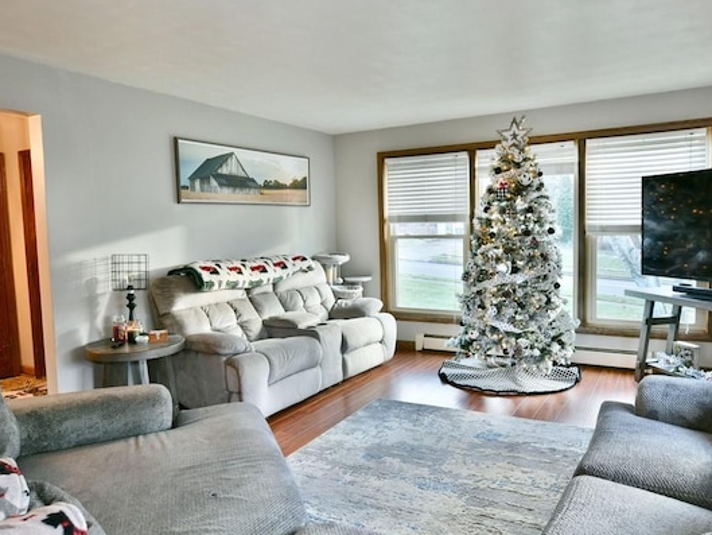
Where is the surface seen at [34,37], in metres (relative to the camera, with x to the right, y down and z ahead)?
(-1.75, -1.25, 2.94)

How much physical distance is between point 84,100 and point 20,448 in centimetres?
248

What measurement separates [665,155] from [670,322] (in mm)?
1449

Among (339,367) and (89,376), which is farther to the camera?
(339,367)

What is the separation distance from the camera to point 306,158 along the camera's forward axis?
5.72m

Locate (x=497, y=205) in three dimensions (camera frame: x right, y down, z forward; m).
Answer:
(1.21, -0.53, 4.50)

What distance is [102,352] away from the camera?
3.32 metres

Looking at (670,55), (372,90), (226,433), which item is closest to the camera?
(226,433)

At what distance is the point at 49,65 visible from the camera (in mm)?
3454

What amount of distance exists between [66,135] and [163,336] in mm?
1475

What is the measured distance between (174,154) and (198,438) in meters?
2.79

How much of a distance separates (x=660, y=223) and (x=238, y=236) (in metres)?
3.59

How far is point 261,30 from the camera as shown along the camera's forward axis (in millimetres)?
2858

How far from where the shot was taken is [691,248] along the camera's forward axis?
3.92 meters

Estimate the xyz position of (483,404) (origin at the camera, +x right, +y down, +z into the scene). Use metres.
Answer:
(0.97, 1.04, 4.02)

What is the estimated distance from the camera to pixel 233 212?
489cm

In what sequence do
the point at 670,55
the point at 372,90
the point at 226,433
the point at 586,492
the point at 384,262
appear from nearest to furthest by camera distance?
the point at 586,492, the point at 226,433, the point at 670,55, the point at 372,90, the point at 384,262

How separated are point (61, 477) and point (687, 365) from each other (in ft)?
14.2

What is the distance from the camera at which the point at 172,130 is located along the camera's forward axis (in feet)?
14.1

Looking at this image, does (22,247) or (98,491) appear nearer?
(98,491)

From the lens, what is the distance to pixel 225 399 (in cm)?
361

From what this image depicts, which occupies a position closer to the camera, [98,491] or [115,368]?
[98,491]

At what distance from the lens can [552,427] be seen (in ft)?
11.5
